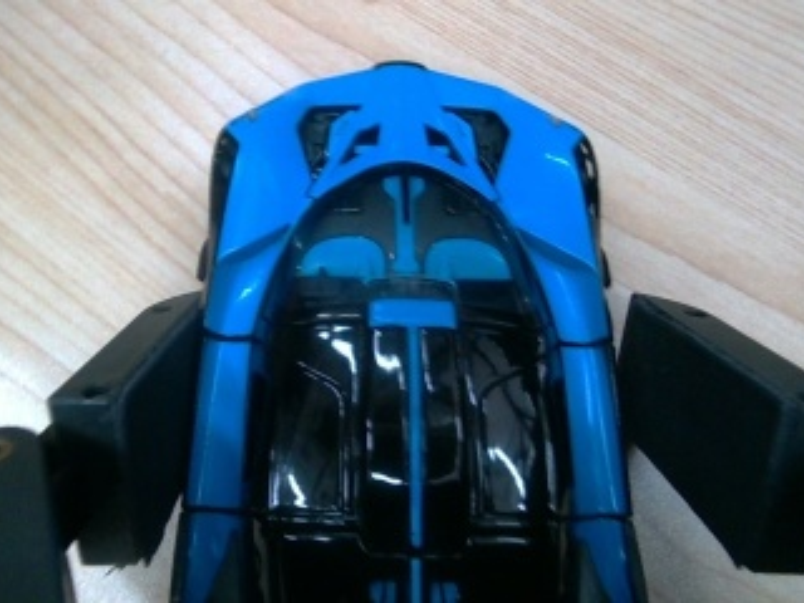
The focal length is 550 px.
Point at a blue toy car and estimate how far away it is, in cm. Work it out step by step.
Pixel: (410, 471)
Edges: (207, 331), (609, 331)
Size in pixels = 609 − 207 = 402 px
Actual size ≈ 5.7 cm
Depth = focal length × actual size ÷ size in pixels = 550 × 5.7 ÷ 402 = 7.8 cm
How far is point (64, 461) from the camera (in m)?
0.06
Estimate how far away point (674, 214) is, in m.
0.12
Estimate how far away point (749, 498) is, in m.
0.06
